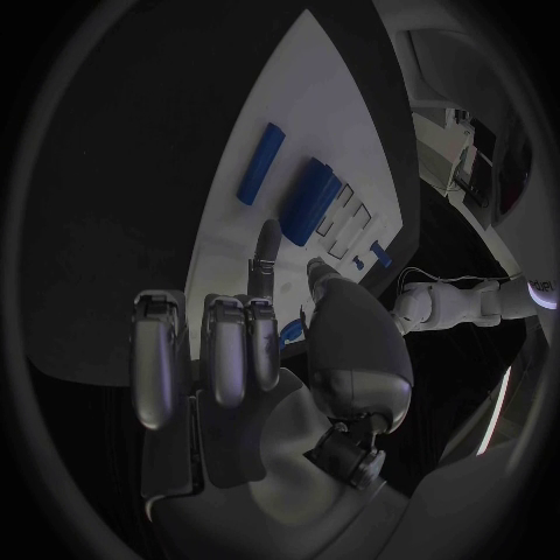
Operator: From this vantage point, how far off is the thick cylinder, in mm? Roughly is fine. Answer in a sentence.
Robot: I'd estimate 118 millimeters.
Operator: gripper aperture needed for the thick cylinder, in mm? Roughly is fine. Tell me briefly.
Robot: Probably around 33 millimeters.
